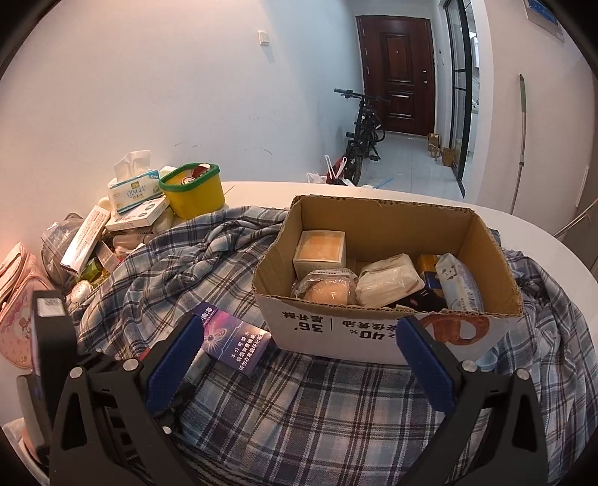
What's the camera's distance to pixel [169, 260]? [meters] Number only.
0.311
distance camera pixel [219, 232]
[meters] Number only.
0.335
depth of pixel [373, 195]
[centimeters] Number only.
43.2
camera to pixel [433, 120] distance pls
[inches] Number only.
114.7
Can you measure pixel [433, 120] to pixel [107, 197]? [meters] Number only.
4.241
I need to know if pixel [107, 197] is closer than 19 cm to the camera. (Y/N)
N
